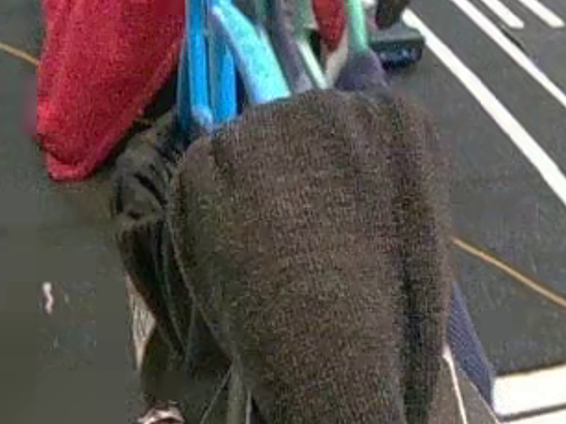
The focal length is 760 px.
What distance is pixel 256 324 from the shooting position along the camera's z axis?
0.07 meters

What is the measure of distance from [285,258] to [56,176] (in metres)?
1.27

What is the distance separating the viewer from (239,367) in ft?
0.25

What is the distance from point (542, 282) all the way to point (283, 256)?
1241 millimetres

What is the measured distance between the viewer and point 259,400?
0.07 metres

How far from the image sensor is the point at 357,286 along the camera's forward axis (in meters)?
0.07

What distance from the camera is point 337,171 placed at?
0.263 feet

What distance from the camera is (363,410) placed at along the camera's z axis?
0.07 metres

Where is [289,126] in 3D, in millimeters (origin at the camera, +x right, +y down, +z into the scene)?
(1, -9, 84)

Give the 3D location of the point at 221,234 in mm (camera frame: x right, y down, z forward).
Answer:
(-6, 2, 81)

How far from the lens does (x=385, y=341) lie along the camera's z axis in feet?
0.23

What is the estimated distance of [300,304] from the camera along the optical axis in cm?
7.2

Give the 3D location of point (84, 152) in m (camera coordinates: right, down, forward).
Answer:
(-0.334, -0.101, 1.285)

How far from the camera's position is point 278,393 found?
7.0cm

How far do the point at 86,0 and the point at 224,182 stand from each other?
1.21 meters
